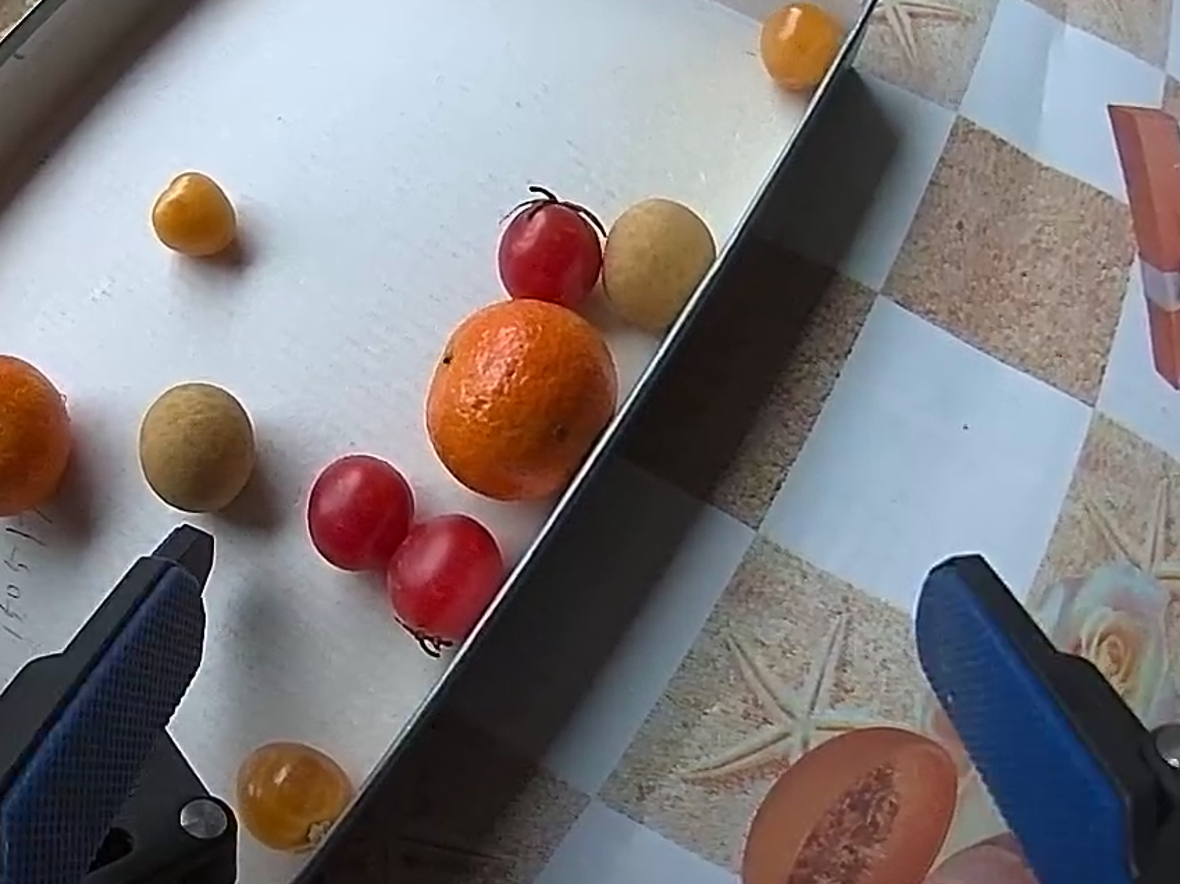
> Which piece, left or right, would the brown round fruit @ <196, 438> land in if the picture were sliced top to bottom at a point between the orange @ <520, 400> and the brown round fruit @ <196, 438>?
left
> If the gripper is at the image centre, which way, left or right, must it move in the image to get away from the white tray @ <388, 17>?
right
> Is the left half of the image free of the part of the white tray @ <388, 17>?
no
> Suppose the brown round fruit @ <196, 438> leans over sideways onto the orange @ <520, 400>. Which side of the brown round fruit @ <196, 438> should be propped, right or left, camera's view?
right
